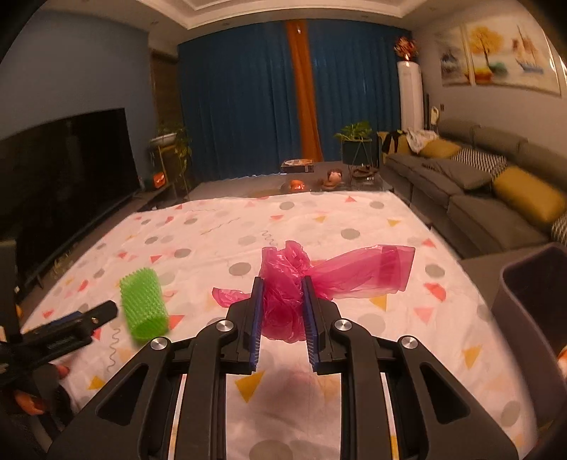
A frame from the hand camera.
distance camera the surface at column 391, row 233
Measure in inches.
Roughly 13.3 inches from the viewpoint.
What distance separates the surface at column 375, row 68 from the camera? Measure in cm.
About 226.0 centimetres.
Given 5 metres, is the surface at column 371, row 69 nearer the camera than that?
yes
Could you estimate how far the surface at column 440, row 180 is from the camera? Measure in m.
1.298 metres.
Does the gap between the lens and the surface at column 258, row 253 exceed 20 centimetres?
yes
